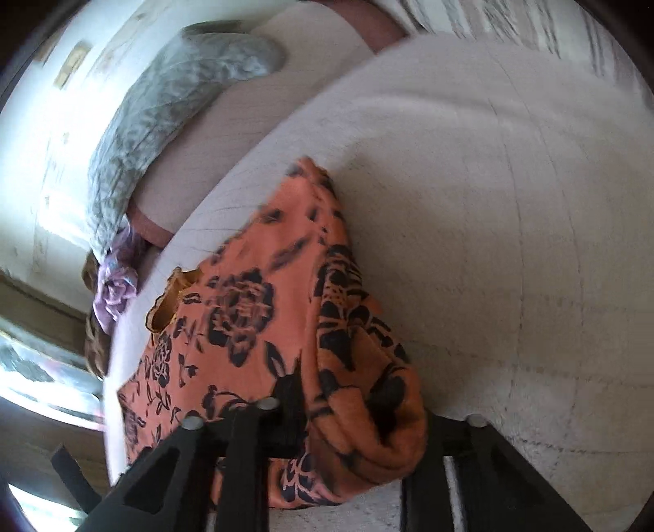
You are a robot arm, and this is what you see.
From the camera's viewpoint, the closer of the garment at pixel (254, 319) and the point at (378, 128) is the garment at pixel (254, 319).
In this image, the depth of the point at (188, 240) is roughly 42.7 centimetres.
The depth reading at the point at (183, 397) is 19.7 centimetres.
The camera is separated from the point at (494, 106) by 15.4 centimetres.
